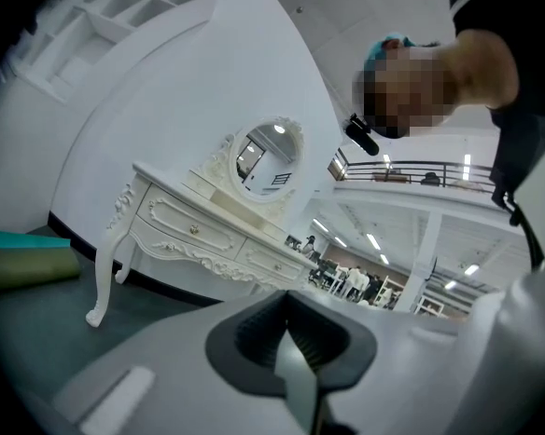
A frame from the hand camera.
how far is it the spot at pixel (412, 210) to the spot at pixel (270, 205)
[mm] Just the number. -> 2698
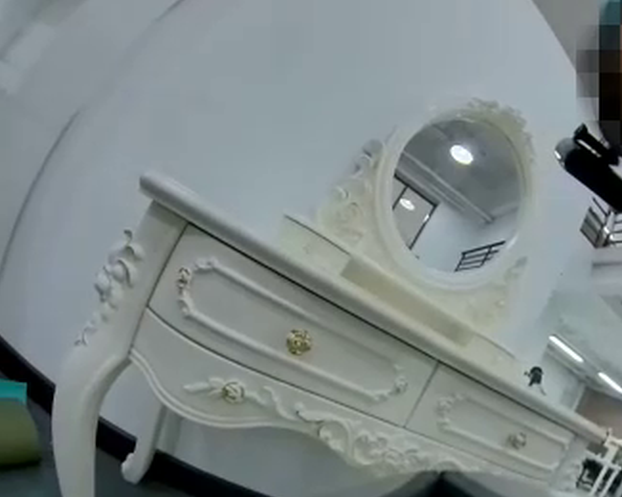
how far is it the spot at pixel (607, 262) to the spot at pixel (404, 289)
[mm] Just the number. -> 3138
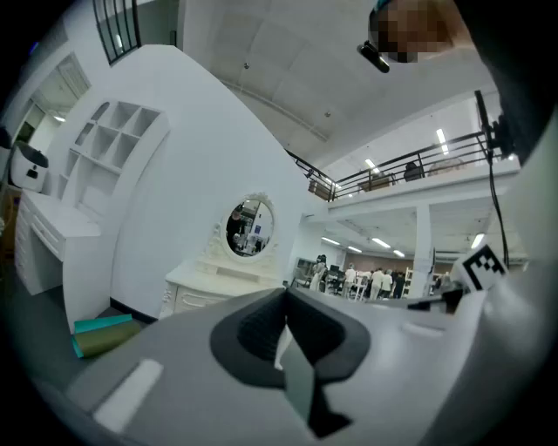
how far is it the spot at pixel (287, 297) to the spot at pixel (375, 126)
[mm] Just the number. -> 4659
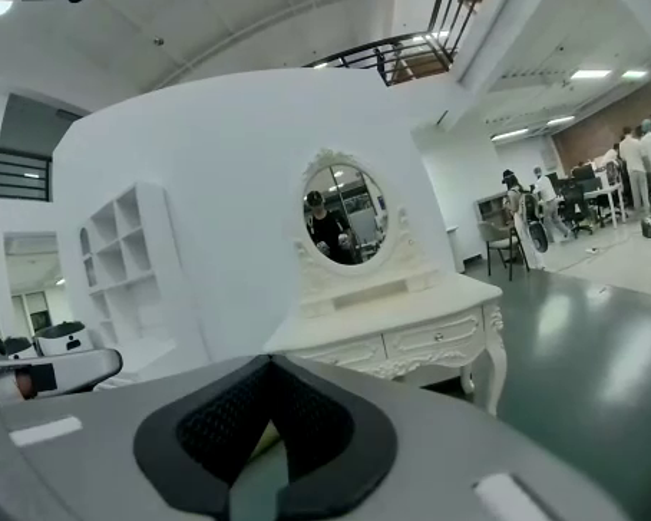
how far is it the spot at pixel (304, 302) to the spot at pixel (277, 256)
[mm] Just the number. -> 308
